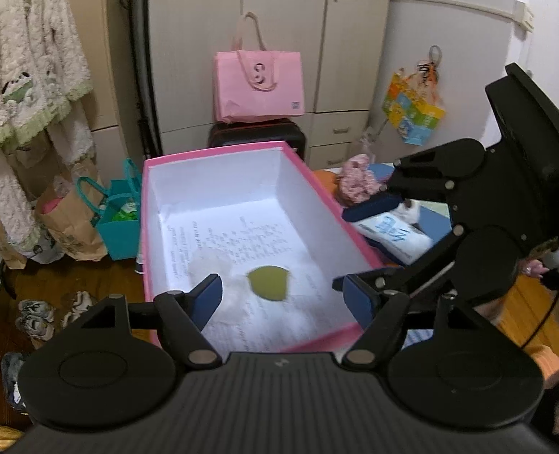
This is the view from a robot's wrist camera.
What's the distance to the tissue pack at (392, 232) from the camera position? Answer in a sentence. The depth of the tissue pack at (392, 232) is 0.35 m.
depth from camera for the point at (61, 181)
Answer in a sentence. The distance from the camera to the point at (61, 181) is 0.79 m.
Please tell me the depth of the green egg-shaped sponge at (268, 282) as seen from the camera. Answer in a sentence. The range from the camera to the green egg-shaped sponge at (268, 282) is 0.31 m.
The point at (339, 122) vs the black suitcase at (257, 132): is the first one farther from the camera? Yes.
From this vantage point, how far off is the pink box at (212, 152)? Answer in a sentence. The depth at the pink box at (212, 152) is 0.36 m.
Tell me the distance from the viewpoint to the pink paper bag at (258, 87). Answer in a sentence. The pink paper bag at (258, 87) has a depth from the camera of 0.86 m.
